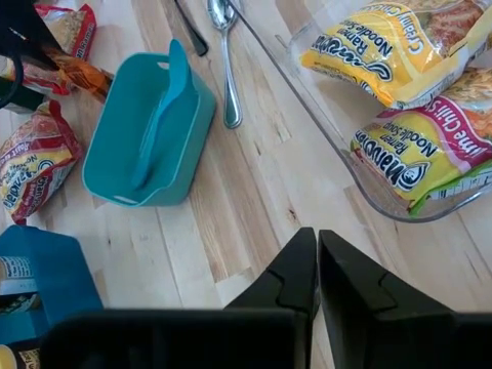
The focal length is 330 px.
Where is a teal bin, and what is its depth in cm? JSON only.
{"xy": [140, 82], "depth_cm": 37.0}
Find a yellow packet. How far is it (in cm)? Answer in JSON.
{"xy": [401, 49], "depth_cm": 21.9}
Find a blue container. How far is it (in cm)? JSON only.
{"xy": [68, 293], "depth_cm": 34.7}
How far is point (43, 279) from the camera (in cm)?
33.3
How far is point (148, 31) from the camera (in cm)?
43.8
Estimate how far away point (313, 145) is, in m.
0.320
